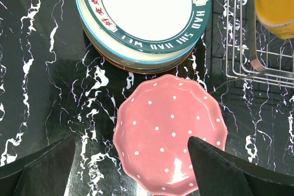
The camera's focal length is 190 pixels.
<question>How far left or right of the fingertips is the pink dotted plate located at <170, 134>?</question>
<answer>0.061 meters to the right.</answer>
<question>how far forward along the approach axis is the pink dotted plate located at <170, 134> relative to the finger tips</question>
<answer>About 0.106 meters.</answer>
